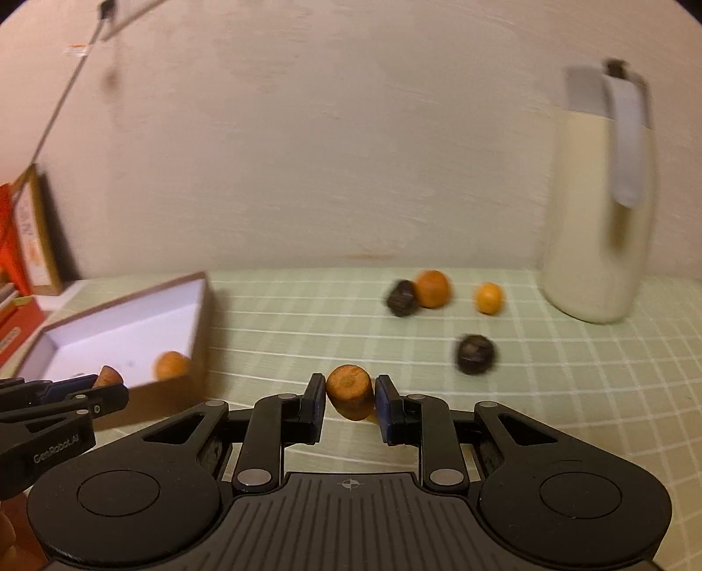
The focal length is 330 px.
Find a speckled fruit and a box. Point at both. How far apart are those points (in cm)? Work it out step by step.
Speckled fruit: at (432, 286), depth ≈ 34.4 cm
Box: at (125, 334), depth ≈ 39.6 cm
Offset in the image plane ≈ 41.8 cm
Depth offset = 39.6 - 34.4 = 5.2 cm
Straight-line distance = sqrt(offset in the image plane^2 + depth offset^2) = sqrt(41.8^2 + 5.2^2) = 42.1 cm
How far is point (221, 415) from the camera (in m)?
0.08
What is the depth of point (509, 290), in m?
0.37
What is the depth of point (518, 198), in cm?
37.4
